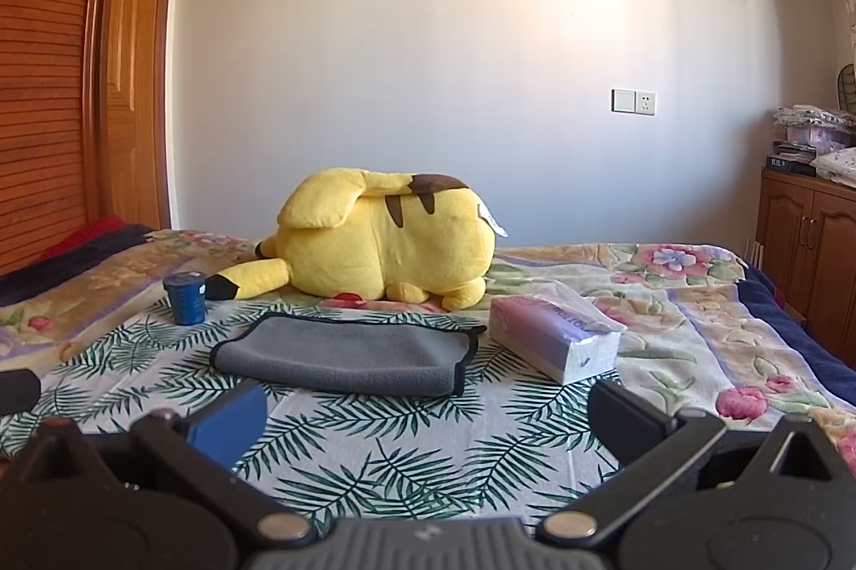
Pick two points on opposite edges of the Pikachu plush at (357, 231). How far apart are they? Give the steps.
Real size ~ 21.2 cm
Edges: (355, 294), (360, 170)
Apparent size = sqrt((360 - 355)**2 + (294 - 170)**2) = 124 px
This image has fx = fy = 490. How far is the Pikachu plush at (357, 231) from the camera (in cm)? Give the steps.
Depth = focal length * real size / apparent size = 490 * 21.2 / 124 = 83.8 cm
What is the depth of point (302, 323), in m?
0.638
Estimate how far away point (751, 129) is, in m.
1.533
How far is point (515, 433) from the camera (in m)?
0.428
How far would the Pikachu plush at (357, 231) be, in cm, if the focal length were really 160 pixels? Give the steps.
Depth = focal length * real size / apparent size = 160 * 21.2 / 124 = 27.4 cm
